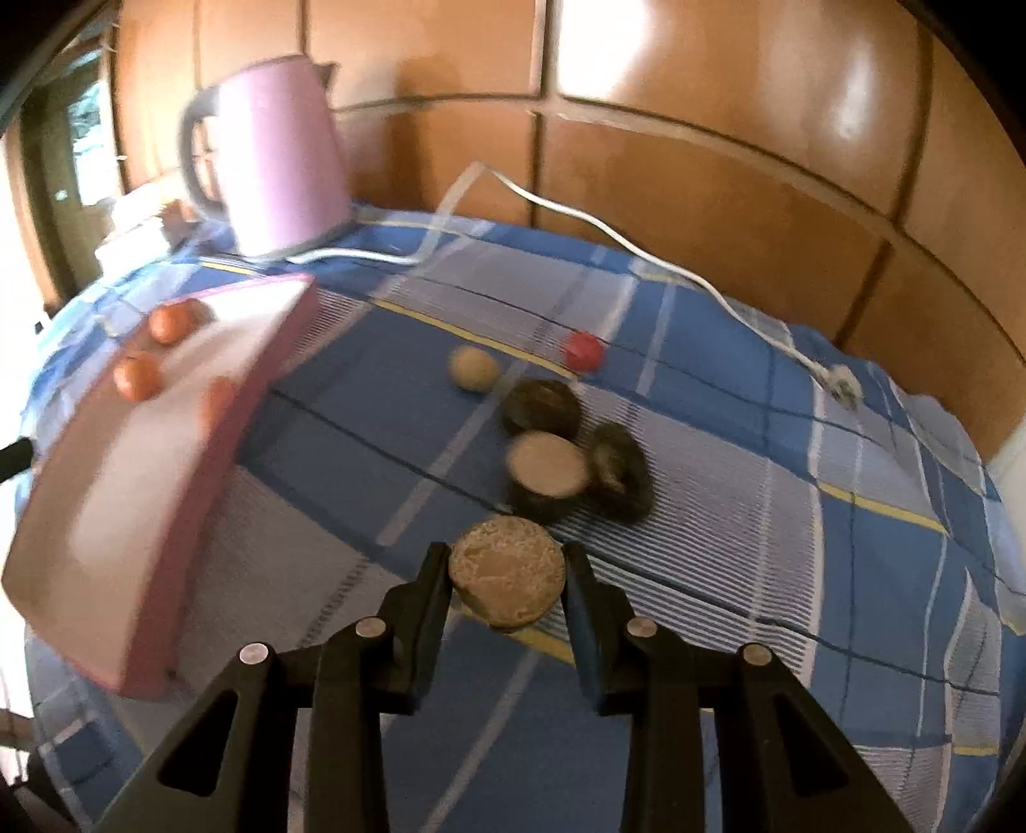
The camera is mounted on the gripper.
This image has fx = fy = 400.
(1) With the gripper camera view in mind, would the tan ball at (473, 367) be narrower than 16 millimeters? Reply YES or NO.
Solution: NO
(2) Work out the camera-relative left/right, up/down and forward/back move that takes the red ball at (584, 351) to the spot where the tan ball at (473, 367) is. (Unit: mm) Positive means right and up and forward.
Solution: [-68, -15, -19]
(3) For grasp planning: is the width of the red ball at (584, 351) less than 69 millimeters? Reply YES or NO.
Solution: YES
